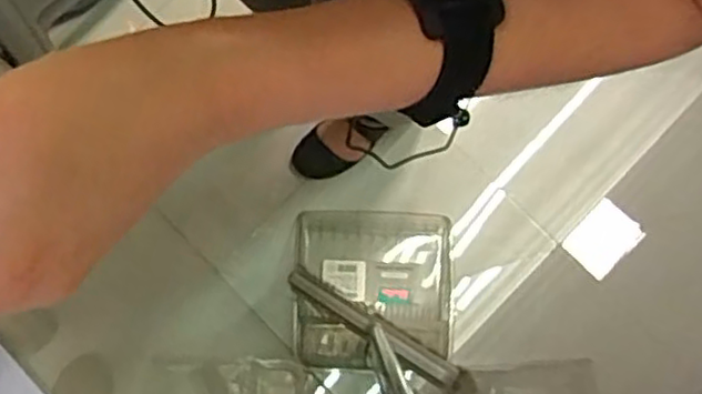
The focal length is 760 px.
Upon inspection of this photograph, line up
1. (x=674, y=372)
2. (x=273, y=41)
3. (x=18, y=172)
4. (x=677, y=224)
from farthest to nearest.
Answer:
(x=677, y=224) → (x=674, y=372) → (x=273, y=41) → (x=18, y=172)

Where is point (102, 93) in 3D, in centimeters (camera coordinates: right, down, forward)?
(-6.9, -2.9, 21.0)

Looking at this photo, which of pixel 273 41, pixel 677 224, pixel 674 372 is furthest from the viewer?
pixel 677 224

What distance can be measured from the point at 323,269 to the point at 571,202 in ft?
1.415

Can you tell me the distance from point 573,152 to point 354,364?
0.493m

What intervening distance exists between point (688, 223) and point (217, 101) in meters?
1.266

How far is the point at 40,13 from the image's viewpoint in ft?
3.641

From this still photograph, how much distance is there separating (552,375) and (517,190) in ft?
1.056

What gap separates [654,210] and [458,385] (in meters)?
0.603

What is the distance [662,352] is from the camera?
1.251 m

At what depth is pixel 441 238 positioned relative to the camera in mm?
1296

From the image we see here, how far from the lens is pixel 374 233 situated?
4.244ft

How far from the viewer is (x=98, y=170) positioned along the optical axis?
0.210 metres

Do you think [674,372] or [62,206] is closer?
[62,206]

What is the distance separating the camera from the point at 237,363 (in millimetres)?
1240

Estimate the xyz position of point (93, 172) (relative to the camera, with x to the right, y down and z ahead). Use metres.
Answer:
(-0.071, -0.007, 0.209)

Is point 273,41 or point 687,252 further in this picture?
point 687,252

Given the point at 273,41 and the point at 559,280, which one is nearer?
the point at 273,41

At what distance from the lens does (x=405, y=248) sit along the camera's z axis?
1301 mm

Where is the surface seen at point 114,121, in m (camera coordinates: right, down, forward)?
(-0.066, -0.021, 0.211)

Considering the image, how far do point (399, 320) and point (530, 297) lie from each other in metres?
0.217

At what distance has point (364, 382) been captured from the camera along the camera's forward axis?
1298 mm

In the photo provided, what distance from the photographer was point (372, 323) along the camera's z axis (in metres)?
1.025
